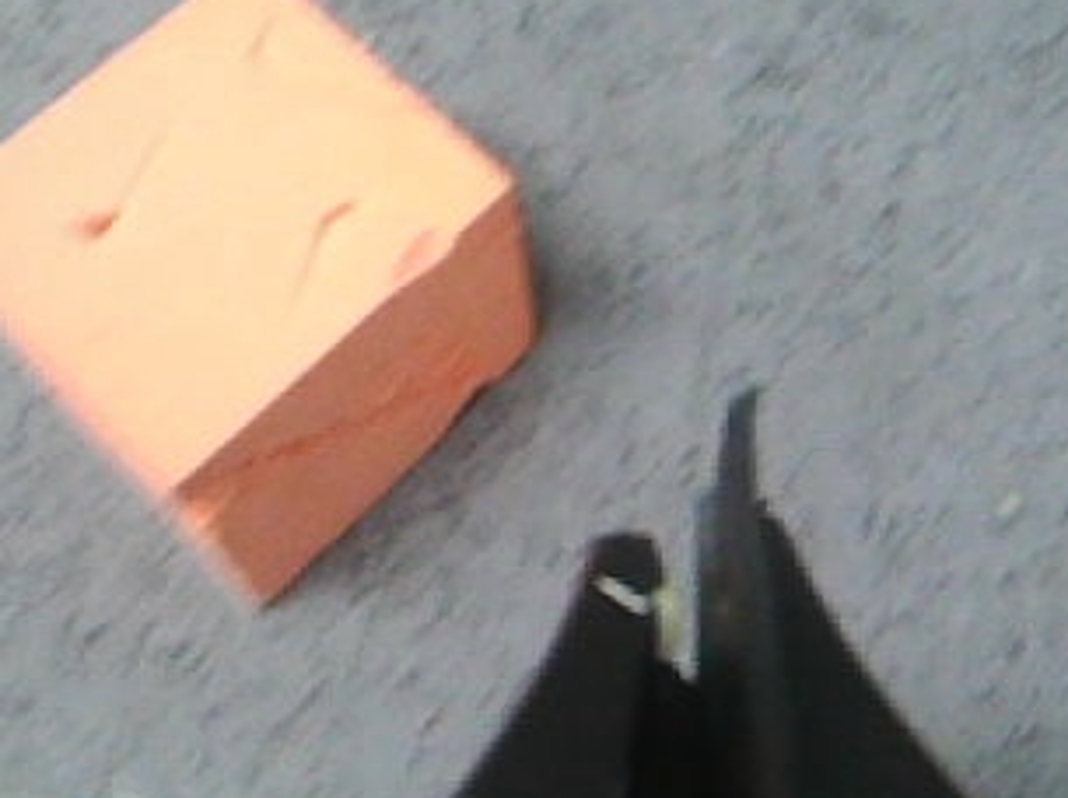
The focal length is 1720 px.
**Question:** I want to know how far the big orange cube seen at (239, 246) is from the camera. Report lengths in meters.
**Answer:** 0.24

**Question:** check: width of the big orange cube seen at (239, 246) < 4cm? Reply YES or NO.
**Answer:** NO

